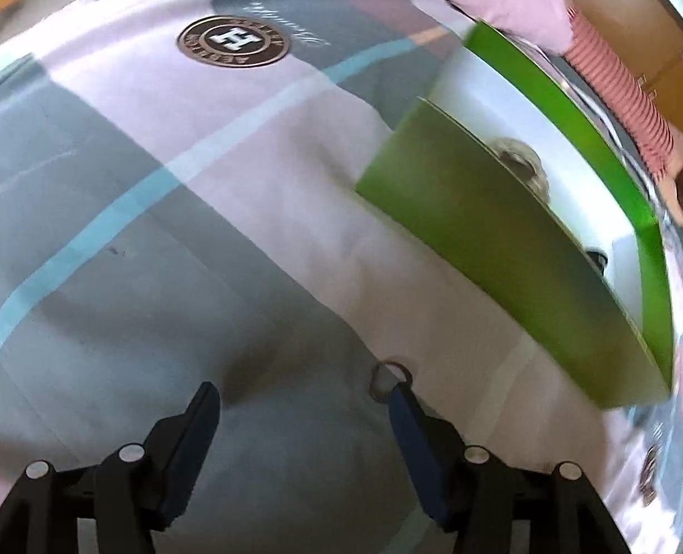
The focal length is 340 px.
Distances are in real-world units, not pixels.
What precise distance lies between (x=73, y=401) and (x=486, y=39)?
369 millimetres

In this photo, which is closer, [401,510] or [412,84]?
[401,510]

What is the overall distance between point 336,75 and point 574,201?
26.4 cm

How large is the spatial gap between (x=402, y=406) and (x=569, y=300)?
12.3 centimetres

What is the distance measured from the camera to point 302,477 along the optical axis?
124 millimetres

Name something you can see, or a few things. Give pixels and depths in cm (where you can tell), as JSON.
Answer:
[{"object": "dark ring", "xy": [391, 378]}, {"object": "patterned sheet", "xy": [135, 169], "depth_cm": 14.1}]

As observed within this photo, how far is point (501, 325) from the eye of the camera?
0.619 ft

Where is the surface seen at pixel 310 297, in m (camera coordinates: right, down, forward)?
(-0.014, 0.009, 0.152)

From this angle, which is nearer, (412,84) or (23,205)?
(23,205)

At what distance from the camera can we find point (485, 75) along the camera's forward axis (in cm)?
25.3

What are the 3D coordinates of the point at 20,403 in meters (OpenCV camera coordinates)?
(-0.131, 0.051, 0.087)

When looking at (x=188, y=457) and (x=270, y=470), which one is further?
(x=270, y=470)

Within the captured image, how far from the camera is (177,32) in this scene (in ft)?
0.601

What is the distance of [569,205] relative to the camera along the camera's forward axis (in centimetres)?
28.2

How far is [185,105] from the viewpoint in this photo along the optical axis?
164mm

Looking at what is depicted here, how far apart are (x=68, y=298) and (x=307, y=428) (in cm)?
11.8

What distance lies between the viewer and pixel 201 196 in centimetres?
14.9

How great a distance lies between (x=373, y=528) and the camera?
0.411 ft
